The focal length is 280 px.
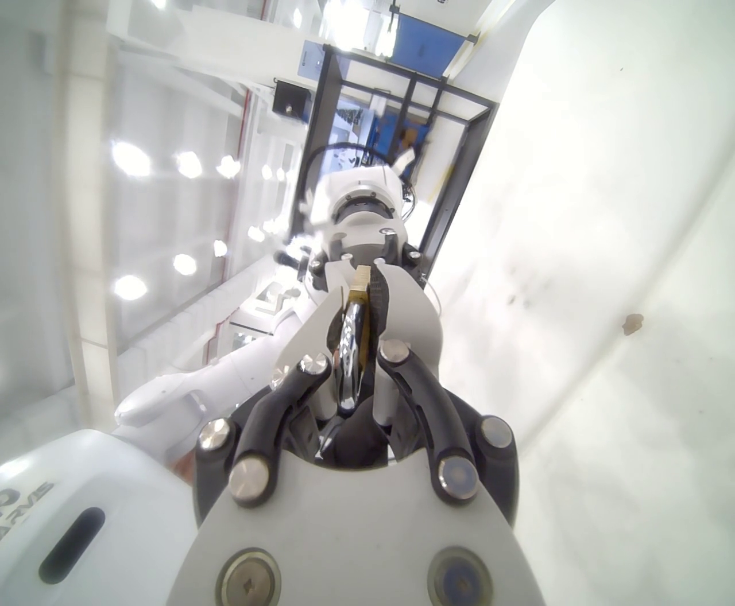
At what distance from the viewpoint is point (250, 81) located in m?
3.049

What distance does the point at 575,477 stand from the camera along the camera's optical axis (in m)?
0.166

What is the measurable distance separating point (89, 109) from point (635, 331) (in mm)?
3981

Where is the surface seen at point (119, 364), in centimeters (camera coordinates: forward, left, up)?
(353.7, 303.4, -91.4)

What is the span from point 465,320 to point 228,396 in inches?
14.53

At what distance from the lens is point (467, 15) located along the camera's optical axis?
9.103 ft

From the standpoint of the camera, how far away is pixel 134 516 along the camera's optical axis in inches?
10.57

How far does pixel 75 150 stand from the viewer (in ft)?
8.390

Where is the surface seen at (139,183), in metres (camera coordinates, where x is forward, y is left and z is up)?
(3.264, 2.566, 1.341)

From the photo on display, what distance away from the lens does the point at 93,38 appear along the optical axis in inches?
90.54

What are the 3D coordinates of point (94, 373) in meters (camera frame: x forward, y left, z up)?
(3.242, 3.109, -0.958)

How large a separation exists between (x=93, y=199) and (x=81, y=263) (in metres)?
0.711

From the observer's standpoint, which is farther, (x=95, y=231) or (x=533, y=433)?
(x=95, y=231)

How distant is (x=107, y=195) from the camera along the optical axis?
2.786 metres

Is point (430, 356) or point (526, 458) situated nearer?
point (430, 356)

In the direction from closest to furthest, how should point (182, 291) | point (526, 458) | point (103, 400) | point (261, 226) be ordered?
point (526, 458) < point (103, 400) < point (182, 291) < point (261, 226)

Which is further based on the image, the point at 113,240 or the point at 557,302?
the point at 113,240

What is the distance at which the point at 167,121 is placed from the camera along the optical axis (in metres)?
3.360

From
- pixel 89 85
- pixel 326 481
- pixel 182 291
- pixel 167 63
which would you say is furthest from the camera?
pixel 182 291

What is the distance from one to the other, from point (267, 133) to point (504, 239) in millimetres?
5151

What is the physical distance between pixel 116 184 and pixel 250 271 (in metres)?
3.101

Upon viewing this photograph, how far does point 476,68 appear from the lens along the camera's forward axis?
8.892 feet

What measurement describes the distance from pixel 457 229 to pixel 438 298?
13.4 cm
